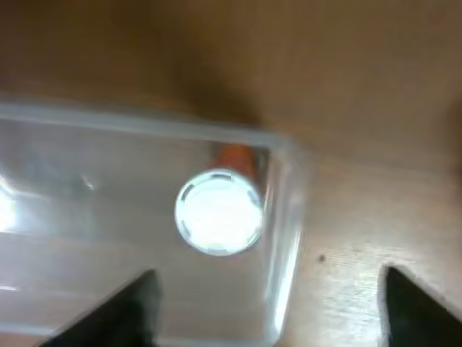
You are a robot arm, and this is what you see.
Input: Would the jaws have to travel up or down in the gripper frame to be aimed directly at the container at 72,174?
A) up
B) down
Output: B
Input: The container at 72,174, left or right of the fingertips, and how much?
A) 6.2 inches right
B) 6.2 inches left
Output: B
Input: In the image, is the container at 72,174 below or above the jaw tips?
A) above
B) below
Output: A
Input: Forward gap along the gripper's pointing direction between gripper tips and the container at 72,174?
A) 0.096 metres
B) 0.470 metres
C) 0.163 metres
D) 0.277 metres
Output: C
